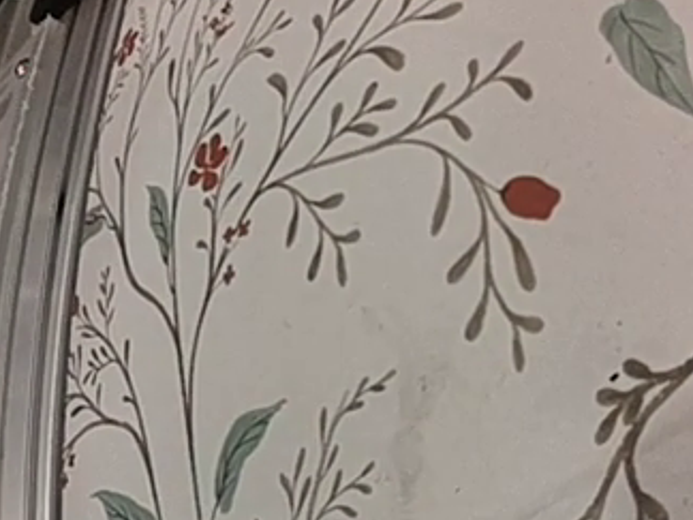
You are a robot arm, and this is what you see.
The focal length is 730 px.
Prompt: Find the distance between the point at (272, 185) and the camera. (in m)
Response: 0.165 metres

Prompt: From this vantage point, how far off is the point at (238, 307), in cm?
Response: 16.1 centimetres

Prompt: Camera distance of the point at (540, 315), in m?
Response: 0.110 metres

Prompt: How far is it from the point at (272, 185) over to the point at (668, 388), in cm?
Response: 10.1 centimetres

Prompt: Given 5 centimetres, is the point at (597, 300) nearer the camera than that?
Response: nope

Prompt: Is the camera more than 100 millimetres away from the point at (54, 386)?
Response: yep

